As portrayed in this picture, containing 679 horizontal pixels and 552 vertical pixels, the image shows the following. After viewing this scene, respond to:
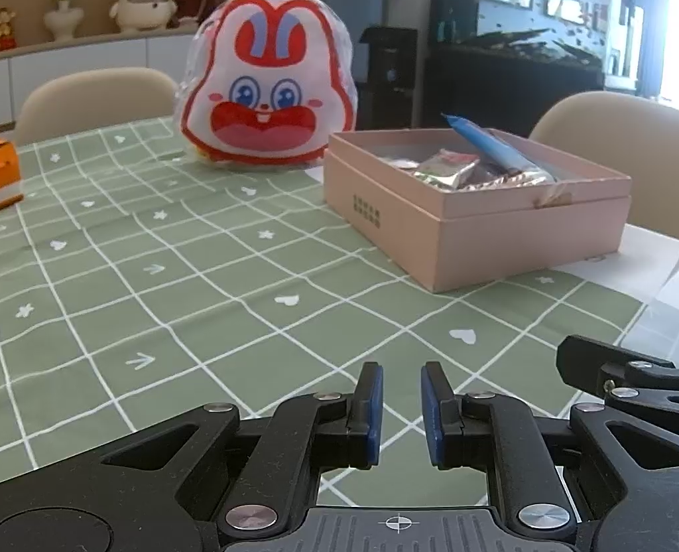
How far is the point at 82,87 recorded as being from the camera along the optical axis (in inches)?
33.70

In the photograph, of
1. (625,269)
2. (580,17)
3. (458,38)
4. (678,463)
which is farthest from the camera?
(458,38)

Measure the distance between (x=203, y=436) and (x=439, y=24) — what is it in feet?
8.206

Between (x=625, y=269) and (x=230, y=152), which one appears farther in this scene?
(x=230, y=152)

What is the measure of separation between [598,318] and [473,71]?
2.162 m

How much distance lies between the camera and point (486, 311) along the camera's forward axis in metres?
0.293

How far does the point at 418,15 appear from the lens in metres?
2.248

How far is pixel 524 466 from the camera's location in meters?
0.072

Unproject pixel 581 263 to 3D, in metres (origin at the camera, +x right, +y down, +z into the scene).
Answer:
(0.191, -0.009, 0.362)

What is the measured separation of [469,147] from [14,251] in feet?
1.503

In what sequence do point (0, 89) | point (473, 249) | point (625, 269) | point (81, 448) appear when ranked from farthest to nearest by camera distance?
point (0, 89), point (625, 269), point (473, 249), point (81, 448)

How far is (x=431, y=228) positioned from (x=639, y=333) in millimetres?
150

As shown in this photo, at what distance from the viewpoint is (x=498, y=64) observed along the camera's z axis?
2.041m

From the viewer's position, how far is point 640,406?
9.3 centimetres

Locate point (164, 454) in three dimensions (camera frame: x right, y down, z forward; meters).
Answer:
(-0.033, 0.033, 0.084)

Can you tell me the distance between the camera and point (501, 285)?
0.323 m

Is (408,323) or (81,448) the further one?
(408,323)

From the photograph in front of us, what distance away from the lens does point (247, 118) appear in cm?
54.2

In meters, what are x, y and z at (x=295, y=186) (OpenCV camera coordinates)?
(-0.047, -0.093, 0.512)

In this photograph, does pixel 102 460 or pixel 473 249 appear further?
pixel 473 249

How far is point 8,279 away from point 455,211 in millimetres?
329

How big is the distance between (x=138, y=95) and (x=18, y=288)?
73.3 centimetres

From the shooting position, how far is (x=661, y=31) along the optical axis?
3.360m
